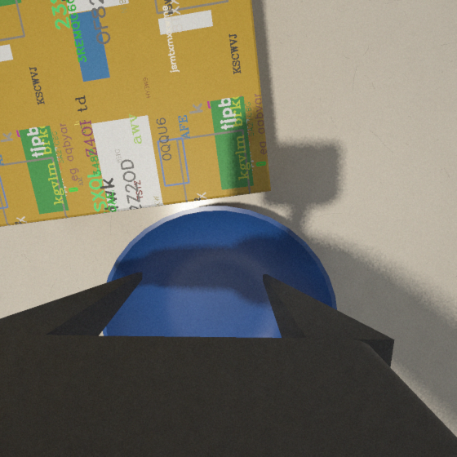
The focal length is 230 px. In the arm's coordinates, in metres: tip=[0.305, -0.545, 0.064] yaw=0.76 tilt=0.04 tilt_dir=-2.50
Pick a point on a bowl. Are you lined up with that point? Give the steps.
Bowl: pixel (213, 275)
Where the gripper would land: (206, 267)
Gap right in the picture ≈ 0.006 m
Gap up in the picture ≈ -0.007 m
Picture right, in the arm's axes = (cos(yaw), sin(yaw)) = (cos(0.76), sin(0.76)) = (0.725, 0.689)
Picture up, in the arm's axes = (-sin(yaw), cos(yaw)) = (-0.689, 0.725)
Move = gap right × picture right + gap up × picture up = 0.006 × (0.725, 0.689) + (-0.007) × (-0.689, 0.725) = (0.009, -0.001) m
Target = tip + move = (0.305, -0.545) + (0.009, -0.001) = (0.314, -0.546) m
Length of the move = √(0.009² + (-0.001)²) = 0.009 m
Lined up (within 0.02 m)? 0.009 < 0.02, so yes
